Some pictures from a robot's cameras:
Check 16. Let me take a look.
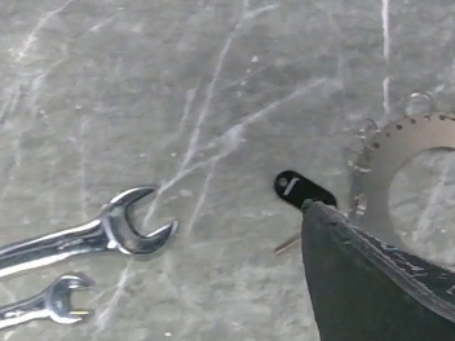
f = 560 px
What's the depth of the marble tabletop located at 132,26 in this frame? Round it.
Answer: I'd say 0.42 metres.
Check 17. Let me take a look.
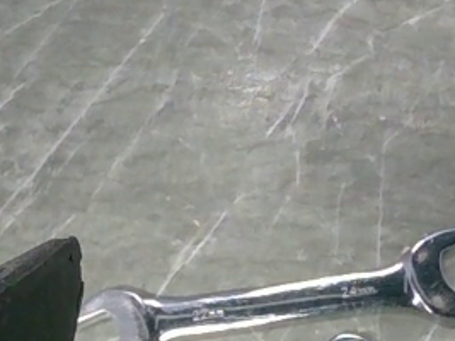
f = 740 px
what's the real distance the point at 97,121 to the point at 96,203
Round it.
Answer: Straight line: 0.05 metres.
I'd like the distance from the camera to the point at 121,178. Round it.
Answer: Close to 0.43 metres.
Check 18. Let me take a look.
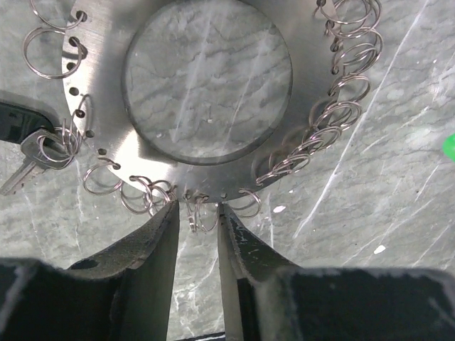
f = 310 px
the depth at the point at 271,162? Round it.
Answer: The point at 271,162 sits about 0.19 metres away.
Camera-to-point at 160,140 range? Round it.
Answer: Close to 0.17 metres.
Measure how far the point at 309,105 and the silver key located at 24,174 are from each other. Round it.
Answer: ~0.16 metres
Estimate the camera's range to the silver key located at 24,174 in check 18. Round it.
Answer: It's about 0.16 metres away.
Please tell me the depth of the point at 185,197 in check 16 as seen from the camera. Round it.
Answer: Maybe 0.40 metres.
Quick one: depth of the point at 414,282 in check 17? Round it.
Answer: Looks like 0.38 metres.
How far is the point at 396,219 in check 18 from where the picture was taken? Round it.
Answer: Roughly 0.24 metres.
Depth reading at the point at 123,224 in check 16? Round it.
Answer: Approximately 0.39 metres.
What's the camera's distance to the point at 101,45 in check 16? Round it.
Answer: I'd say 0.41 metres.
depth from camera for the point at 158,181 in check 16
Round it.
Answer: 0.40 metres, roughly.
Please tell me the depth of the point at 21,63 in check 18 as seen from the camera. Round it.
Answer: I'd say 0.13 metres.
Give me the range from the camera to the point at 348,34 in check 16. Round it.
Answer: Somewhere near 0.44 metres.
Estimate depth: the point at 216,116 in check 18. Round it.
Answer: Roughly 0.17 metres from the viewpoint.
